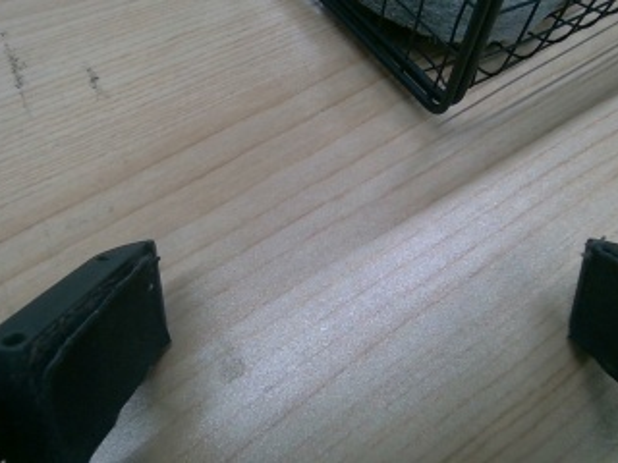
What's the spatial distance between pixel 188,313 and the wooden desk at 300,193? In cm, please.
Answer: Roughly 4.3 centimeters
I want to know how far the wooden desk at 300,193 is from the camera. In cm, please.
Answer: Roughly 11.6 centimeters
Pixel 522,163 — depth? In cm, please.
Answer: Roughly 11.8 centimeters
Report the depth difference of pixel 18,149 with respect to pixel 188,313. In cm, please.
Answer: Roughly 2.3 centimeters
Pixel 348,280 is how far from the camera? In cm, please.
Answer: Roughly 10.4 centimeters
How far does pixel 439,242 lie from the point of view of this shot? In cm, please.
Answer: Roughly 10.8 centimeters
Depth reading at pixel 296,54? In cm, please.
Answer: Roughly 14.1 centimeters
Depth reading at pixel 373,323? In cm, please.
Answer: Roughly 9.9 centimeters
